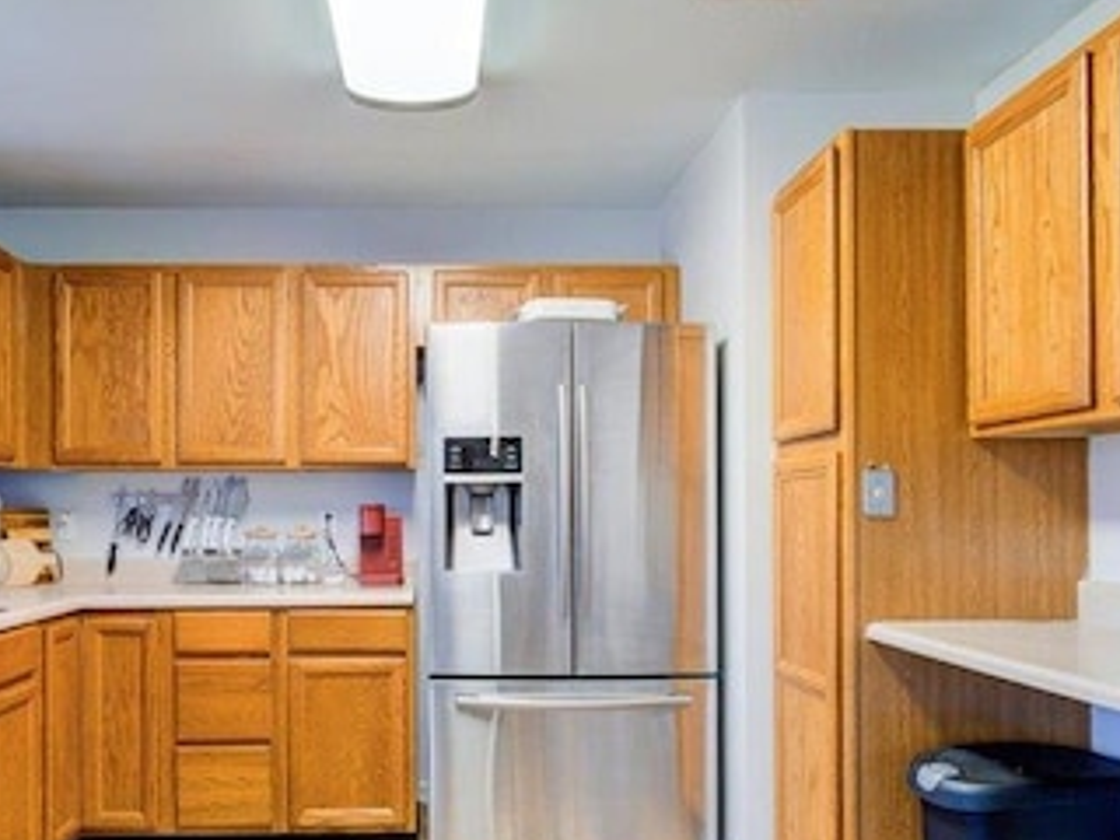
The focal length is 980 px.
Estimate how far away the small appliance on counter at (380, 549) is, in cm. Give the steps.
Opposite edges: (380, 503), (380, 586)
Actual span ~ 33.3 cm
Span in pixels = 586 - 503 = 83 px
Distance from the camera = focal length * actual span / span in pixels = 980 * 33.3 / 83 = 393.2 cm
